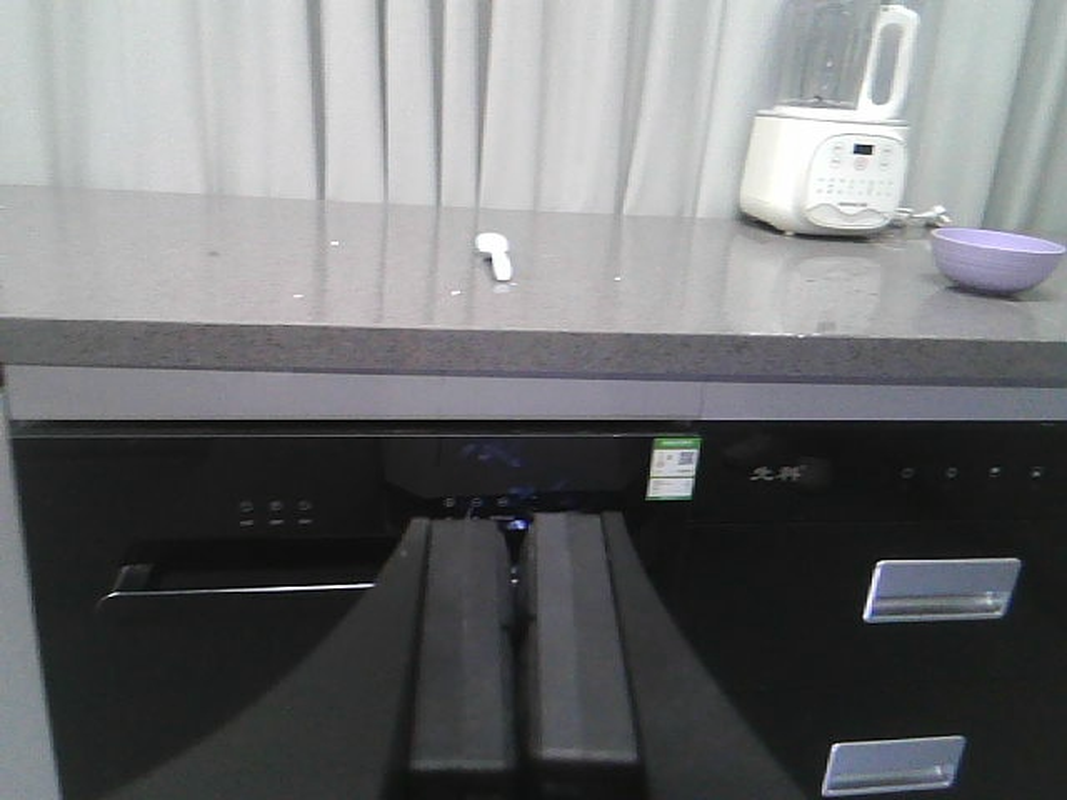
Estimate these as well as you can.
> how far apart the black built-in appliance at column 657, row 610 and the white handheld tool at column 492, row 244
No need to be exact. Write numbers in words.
Eight hundred seventy-two millimetres.
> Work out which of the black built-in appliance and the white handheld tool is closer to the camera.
The black built-in appliance.
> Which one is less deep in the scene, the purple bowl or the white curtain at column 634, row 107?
The purple bowl.
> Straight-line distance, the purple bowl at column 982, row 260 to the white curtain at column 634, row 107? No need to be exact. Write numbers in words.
Five hundred eighty-nine millimetres.
